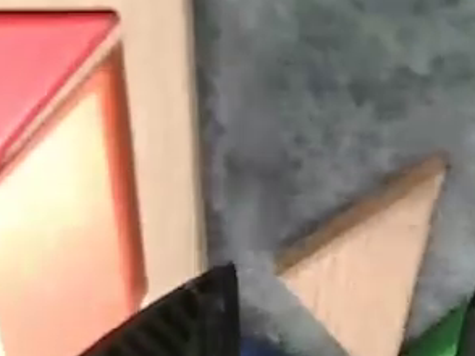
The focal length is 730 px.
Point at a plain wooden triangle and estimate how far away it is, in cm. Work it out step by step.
Position in the image: (369, 261)
Endpoints: (296, 241), (418, 273)
Size in pixels = √((418 − 296)² + (273 − 241)²) = 126 px
True size ≈ 2.2 cm
Distance = focal length × true size ÷ size in pixels = 730 × 2.2 ÷ 126 = 12.7 cm
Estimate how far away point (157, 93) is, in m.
0.112
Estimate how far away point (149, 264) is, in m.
0.127
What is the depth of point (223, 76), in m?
0.119
